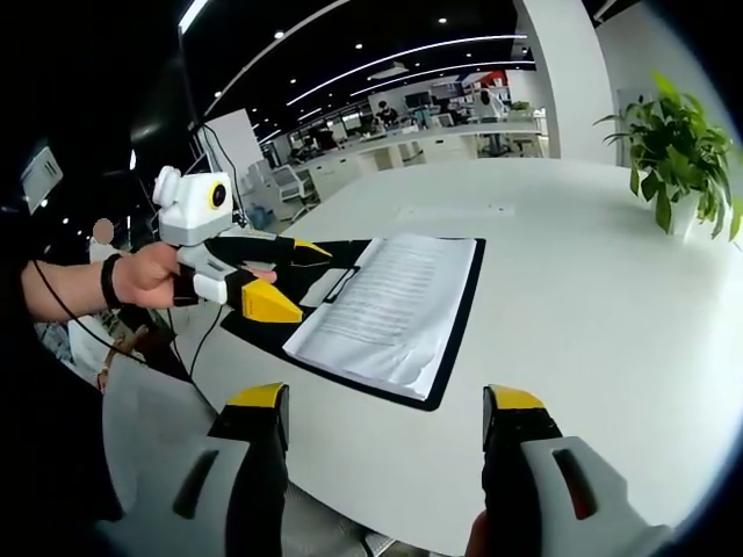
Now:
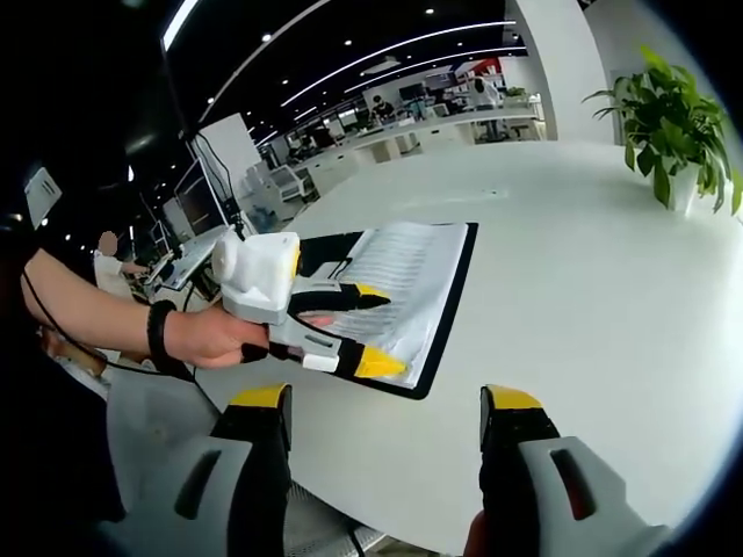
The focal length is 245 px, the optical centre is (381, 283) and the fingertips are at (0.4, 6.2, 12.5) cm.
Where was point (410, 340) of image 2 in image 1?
[421, 352]
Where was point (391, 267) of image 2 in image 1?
[400, 278]
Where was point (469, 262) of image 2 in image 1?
[478, 278]
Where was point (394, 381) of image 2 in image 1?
[404, 392]
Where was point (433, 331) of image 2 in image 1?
[444, 344]
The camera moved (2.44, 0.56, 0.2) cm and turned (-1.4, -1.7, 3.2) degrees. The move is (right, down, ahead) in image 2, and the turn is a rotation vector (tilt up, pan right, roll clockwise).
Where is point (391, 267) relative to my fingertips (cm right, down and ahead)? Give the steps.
In image 1: (400, 278)
Lens distortion: small
With the camera's turn undone = (400, 278) rotated by (1.4, 1.7, -3.2) degrees = (407, 271)
Shift in x = 407 - 391 = 16 px
Pixels from centre = 407 - 381 = 26 px
Depth = (focal length · move right - pixels from centre · move ahead) / shift = (245 · 2.44 - 26 · 0.2) / 16 = (597.8 - 5.2) / 16 = 592.6 / 16 = 37.0 cm
Right of the camera = (x - centre x) · depth / focal length = (391 - 381) · 37.0 / 245 = 1.5 cm
Down from the camera = (y - centre y) · depth / focal length = (267 - 283) · 37.0 / 245 = -2.4 cm
Offset = (right, down, depth) - fingertips = (1.5, -2.4, 37.0) - (0.4, 6.2, 12.5) = (1.1, -8.6, 24.5) cm
Is that point where the fingertips would close? no
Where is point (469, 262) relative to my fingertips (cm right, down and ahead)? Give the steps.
In image 1: (478, 278)
Lens distortion: too large to triangulate
Estimated depth ≈ 33.3 cm
Right of the camera ≈ 12.6 cm
Down from the camera ≈ -3.0 cm
Offset = (right, down, depth) - fingertips = (12.6, -3.0, 33.3) - (0.4, 6.2, 12.5) = (12.2, -9.2, 20.8) cm
Is that point where the fingertips would close? no
